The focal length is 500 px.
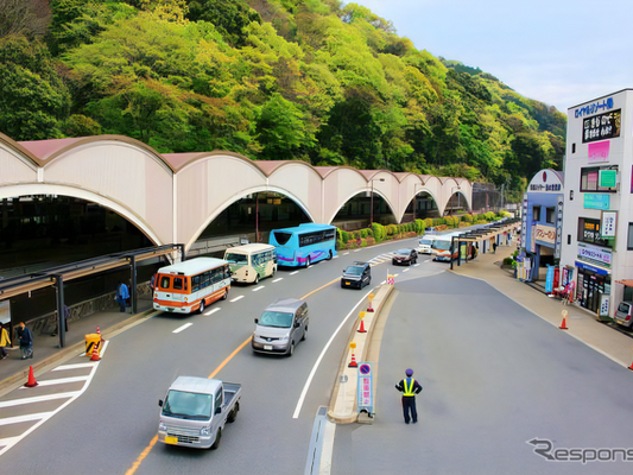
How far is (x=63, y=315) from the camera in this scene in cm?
1861

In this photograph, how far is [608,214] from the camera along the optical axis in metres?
26.4

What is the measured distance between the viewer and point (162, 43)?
151 ft

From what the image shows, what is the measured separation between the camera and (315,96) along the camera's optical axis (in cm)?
6656

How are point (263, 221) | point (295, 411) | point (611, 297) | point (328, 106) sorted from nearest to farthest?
point (295, 411) < point (611, 297) < point (263, 221) < point (328, 106)

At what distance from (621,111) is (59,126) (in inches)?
1494

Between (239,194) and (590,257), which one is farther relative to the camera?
(239,194)

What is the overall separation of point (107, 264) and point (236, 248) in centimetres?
1121

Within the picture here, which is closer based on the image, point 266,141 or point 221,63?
point 221,63

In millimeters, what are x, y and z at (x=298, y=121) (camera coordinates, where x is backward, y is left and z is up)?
(-59494, 2137, 13820)

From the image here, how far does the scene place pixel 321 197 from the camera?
1956 inches

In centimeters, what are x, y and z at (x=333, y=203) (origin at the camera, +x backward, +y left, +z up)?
(-5244, -174, 356)

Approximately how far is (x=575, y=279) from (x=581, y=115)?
1001 cm

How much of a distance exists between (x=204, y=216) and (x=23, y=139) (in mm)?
16538

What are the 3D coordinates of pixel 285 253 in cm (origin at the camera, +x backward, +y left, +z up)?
(-3780, 235, -122)

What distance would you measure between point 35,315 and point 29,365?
21.5 feet

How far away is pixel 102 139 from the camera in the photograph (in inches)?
913

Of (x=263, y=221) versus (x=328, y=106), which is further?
(x=328, y=106)

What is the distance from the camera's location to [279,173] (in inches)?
1635

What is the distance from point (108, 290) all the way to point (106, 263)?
7576mm

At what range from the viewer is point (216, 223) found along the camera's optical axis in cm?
5290

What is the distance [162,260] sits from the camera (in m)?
31.8

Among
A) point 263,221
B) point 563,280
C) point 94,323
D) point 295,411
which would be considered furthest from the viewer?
point 263,221
